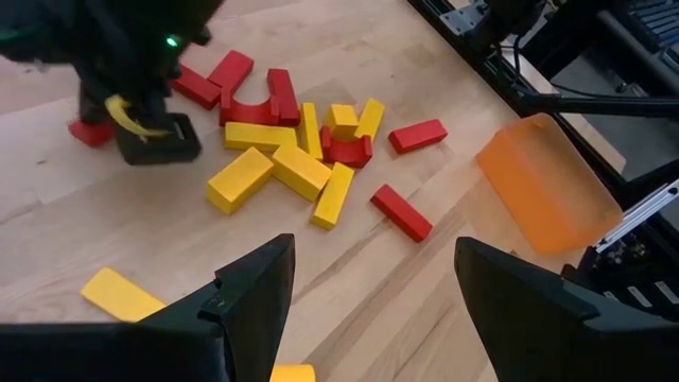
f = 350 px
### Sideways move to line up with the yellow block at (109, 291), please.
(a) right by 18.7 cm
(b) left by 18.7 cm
b

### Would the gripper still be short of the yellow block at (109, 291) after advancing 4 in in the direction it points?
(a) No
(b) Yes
b

